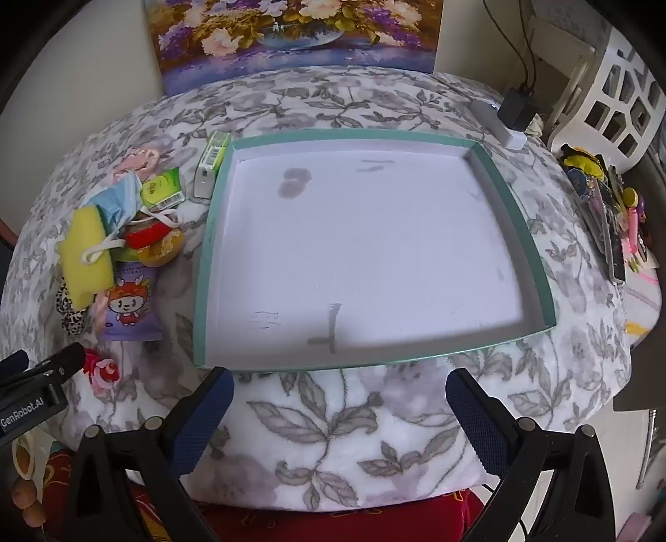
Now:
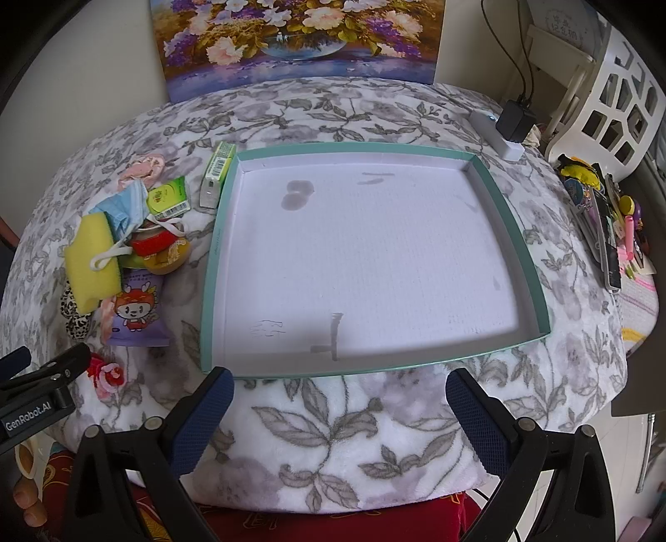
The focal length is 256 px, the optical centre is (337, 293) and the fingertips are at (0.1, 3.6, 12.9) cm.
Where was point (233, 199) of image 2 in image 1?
[228, 189]
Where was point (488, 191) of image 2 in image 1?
[491, 179]
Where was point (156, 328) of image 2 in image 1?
[150, 322]
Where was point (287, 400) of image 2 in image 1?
[284, 395]
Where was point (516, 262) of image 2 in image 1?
[520, 252]
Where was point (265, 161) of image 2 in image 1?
[261, 150]
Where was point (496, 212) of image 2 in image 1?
[500, 201]
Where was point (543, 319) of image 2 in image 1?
[548, 311]
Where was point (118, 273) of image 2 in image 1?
[111, 266]
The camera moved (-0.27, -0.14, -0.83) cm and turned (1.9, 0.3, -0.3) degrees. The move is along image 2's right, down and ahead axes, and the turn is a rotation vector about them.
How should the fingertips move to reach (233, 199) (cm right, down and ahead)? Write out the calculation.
In image 1: (228, 189)
Lens distortion: too large to triangulate
Estimated depth ≈ 23.7 cm
Right of the camera ≈ -10.8 cm
Down from the camera ≈ -9.7 cm
Offset = (right, down, depth) - fingertips = (-10.8, -9.7, 23.7) - (0.1, 3.6, 12.9) = (-10.9, -13.3, 10.8) cm
Would closing now pinch that exact spot? no
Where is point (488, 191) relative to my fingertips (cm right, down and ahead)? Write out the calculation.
In image 1: (491, 179)
Lens distortion: too large to triangulate
Estimated depth ≈ 24.6 cm
Right of the camera ≈ 17.7 cm
Down from the camera ≈ -12.0 cm
Offset = (right, down, depth) - fingertips = (17.7, -12.0, 24.6) - (0.1, 3.6, 12.9) = (17.6, -15.6, 11.7) cm
Would closing now pinch that exact spot? no
